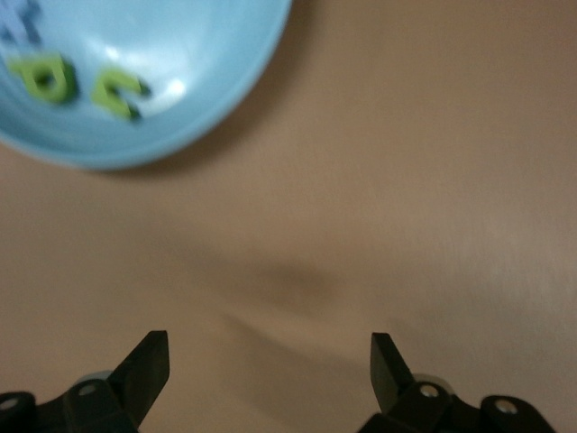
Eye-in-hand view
The depth at the surface at <158, 142> is 16 centimetres.
As far as I can tell, the surface at <521, 101> is 18 centimetres from the camera.
Along the camera's viewing axis, the surface at <482, 70> is 18 centimetres out.
In camera coordinates, the surface at <505, 87> has a depth of 18 centimetres.
The vector from the surface at <521, 101> to the surface at <505, 87> has a length of 1 centimetre.
